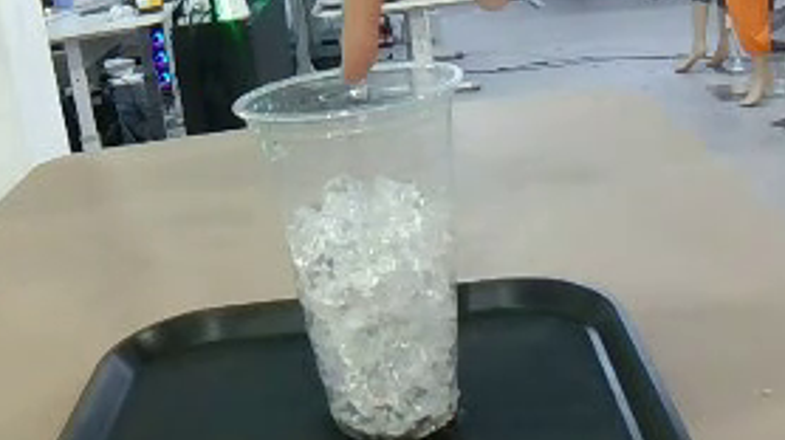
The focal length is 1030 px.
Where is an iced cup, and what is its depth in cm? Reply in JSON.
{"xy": [360, 153], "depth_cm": 36.3}
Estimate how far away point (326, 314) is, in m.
0.393
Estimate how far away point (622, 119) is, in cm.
78.0
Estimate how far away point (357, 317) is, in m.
0.388
